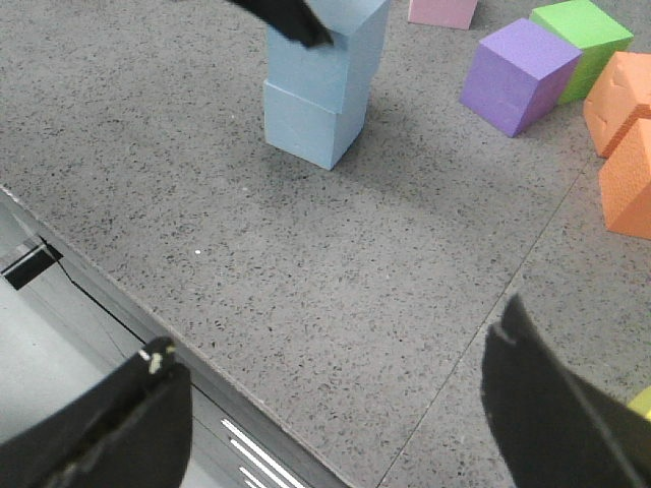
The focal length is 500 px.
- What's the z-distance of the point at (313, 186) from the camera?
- Around 38.1 centimeters
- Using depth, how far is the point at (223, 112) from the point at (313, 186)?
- Around 10.9 centimeters
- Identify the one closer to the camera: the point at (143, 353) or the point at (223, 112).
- The point at (143, 353)
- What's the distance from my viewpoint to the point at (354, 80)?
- Around 33.7 centimeters
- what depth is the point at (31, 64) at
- Around 44.4 centimeters
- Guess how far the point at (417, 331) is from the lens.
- Around 31.6 centimeters
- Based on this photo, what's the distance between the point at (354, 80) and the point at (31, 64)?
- Around 30.1 centimeters
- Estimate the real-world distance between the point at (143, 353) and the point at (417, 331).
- Around 23.7 centimeters
